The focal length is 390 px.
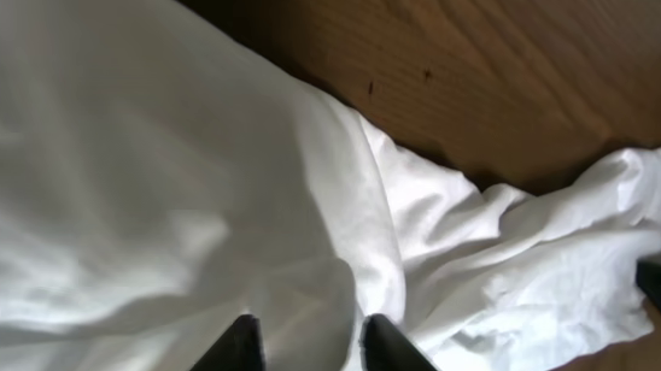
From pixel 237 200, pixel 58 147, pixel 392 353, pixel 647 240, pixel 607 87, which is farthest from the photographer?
pixel 647 240

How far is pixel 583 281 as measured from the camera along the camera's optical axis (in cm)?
30.5

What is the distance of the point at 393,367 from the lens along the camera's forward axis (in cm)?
6.6

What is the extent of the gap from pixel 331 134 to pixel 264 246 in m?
0.050

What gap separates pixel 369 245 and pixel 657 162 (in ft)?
1.097

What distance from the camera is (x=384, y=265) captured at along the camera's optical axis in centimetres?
16.7

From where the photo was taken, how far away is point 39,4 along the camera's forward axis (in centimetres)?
11.0

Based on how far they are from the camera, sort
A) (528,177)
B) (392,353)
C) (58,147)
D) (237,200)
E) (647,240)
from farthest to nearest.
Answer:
(647,240) → (528,177) → (237,200) → (58,147) → (392,353)

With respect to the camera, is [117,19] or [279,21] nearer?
[117,19]

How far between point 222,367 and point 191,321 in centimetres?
7.5

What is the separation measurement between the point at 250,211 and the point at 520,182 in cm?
20.1

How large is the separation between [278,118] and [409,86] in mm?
82

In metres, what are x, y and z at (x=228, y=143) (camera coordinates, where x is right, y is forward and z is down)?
(-0.037, 0.141, -0.015)

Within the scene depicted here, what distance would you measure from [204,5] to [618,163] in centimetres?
32.7

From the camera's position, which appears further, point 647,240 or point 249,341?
point 647,240

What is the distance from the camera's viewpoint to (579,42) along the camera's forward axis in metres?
0.283

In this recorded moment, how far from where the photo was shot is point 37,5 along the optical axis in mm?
109

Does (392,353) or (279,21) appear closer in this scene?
(392,353)

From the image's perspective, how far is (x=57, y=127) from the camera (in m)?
0.113

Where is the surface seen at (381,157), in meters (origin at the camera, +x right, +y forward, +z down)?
(0.024, 0.186, -0.013)

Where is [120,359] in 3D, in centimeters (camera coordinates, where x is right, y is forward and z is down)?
(-6.6, 11.8, 5.5)

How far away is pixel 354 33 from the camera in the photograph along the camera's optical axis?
174mm

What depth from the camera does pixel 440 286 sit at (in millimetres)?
207
